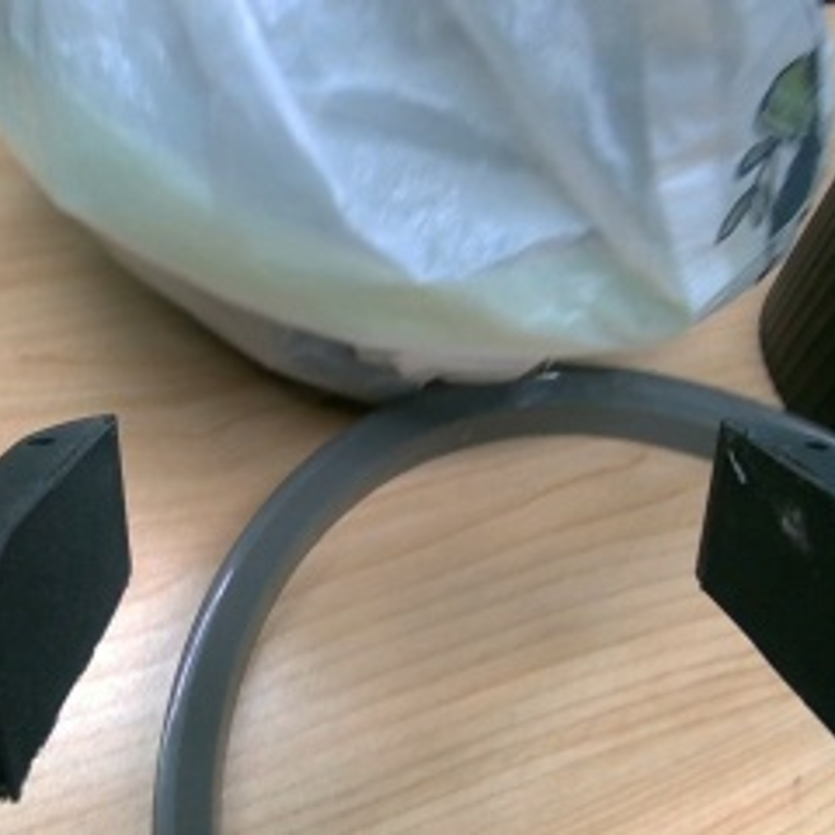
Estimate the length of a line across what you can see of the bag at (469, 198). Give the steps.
Physical span ~ 17.4 cm
Edge pixels: (50, 198), (815, 198)
Apparent span = 815 - 50 = 765 px
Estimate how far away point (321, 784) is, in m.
0.178
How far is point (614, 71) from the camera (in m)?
0.130
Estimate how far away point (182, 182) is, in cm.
15.9
